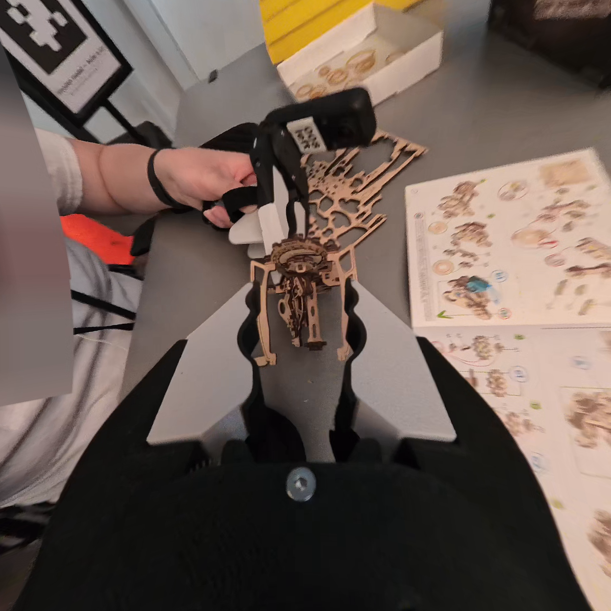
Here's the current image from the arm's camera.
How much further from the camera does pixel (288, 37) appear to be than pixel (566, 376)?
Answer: 25.0 centimeters
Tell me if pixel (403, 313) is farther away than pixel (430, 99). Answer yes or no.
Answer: no
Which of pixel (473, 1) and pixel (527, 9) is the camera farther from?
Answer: pixel (473, 1)
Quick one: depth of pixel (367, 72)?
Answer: 36.8 centimeters
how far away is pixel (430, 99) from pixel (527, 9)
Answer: 10.6 centimeters
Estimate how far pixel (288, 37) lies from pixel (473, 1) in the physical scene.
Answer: 26.2 centimeters
